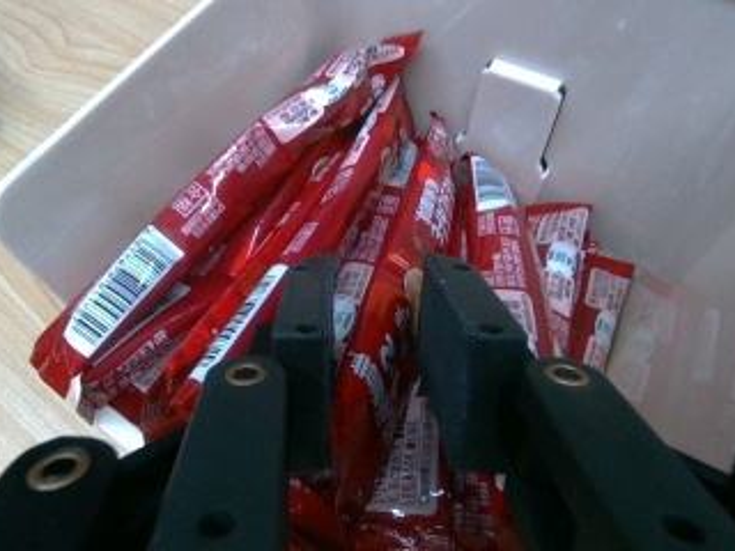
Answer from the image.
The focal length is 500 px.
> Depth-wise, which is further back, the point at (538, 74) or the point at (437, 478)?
The point at (538, 74)
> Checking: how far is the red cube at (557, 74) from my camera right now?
Not in this picture
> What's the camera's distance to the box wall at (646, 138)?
~14.9cm
